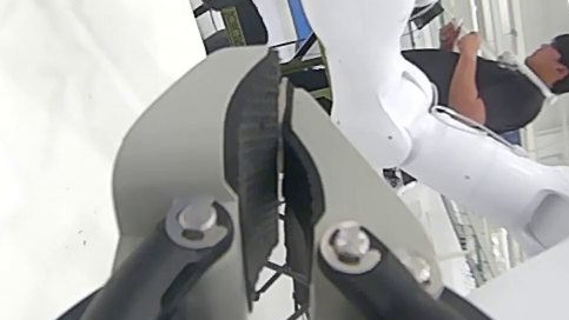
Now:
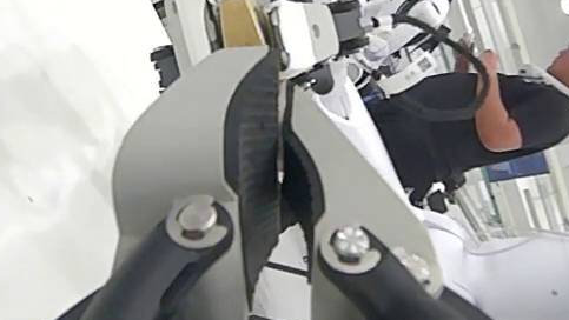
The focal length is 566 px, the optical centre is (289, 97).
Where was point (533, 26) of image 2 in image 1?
[535, 15]
